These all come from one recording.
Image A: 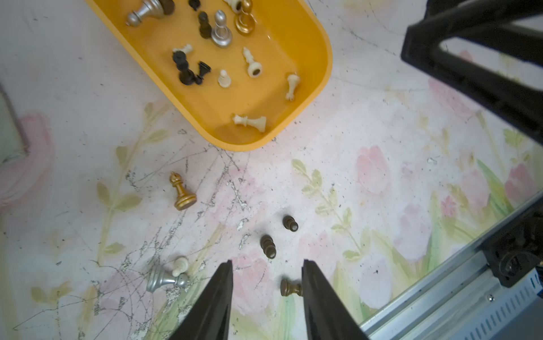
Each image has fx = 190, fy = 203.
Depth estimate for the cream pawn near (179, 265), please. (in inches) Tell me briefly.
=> 8.6 in or so.
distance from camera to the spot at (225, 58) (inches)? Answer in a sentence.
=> I'd estimate 9.6 in.
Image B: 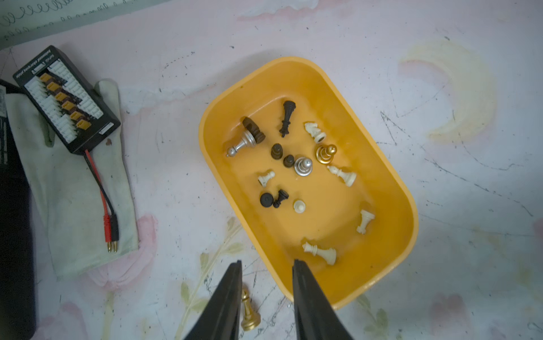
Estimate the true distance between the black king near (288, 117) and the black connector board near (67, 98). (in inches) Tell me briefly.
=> 11.9 in or so.
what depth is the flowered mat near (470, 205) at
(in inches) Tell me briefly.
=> 10.2 in from the camera.
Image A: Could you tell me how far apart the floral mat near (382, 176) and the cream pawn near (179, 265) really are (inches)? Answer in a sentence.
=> I get 11.3 in.
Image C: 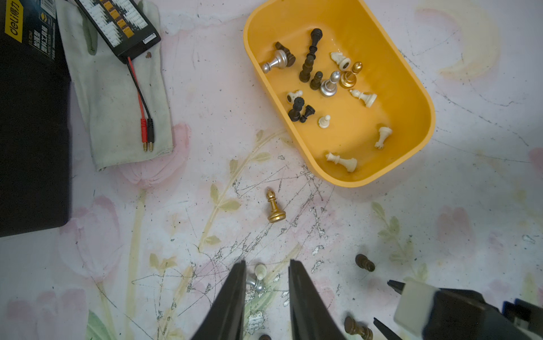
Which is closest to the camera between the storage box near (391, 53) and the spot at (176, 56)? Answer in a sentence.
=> The storage box near (391, 53) is the nearer one.
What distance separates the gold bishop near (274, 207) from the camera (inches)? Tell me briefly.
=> About 10.1 in.
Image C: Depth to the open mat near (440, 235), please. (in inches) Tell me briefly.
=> 10.5 in or so.
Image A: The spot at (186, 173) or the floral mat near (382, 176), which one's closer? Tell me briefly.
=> Going with the spot at (186, 173).
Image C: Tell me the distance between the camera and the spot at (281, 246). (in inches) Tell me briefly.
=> Estimated at 10.3 in.
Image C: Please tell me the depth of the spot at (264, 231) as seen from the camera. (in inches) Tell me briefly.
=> Looks like 10.4 in.
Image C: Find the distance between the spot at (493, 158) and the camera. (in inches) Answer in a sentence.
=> It's 11.2 in away.
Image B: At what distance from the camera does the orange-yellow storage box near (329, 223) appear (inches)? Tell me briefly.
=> Maybe 10.1 in.
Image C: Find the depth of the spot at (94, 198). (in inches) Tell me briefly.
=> About 10.5 in.
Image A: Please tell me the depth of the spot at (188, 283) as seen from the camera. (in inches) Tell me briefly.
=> Somewhere near 8.9 in.
